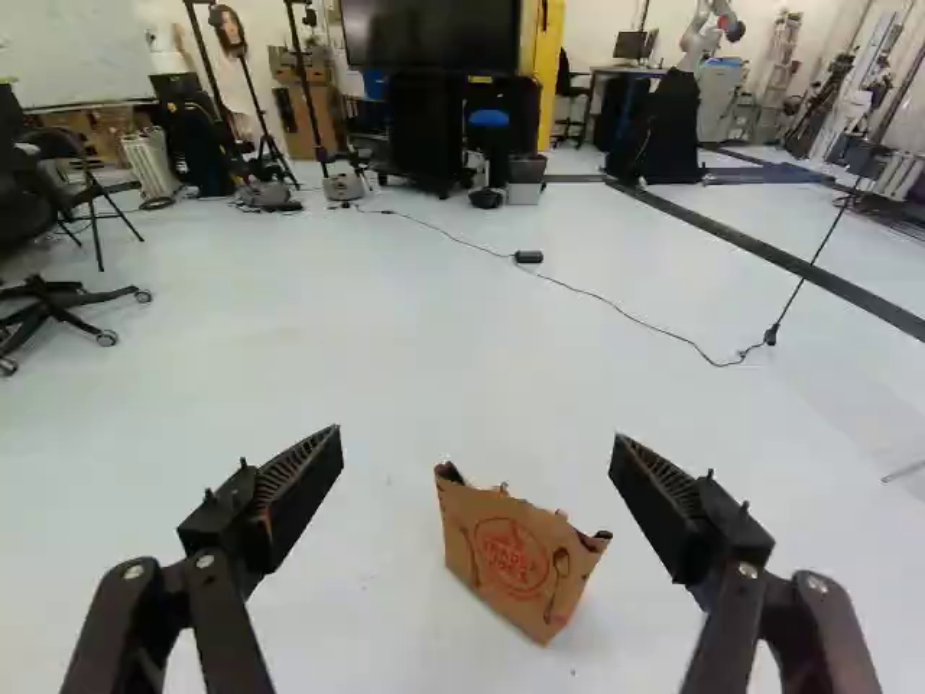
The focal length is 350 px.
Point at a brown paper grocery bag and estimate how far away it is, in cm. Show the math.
Pixel: (510, 566)
Opposite edges: (442, 527), (583, 592)
Span in the image = √((583 − 442)² + (592 − 527)²) = 155 px
True span ≈ 32.8 cm
Depth = focal length × true span / span in the image = 350 × 32.8 / 155 = 74.1 cm
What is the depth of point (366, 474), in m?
1.072
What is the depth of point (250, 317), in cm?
168.9
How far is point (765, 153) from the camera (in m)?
5.425
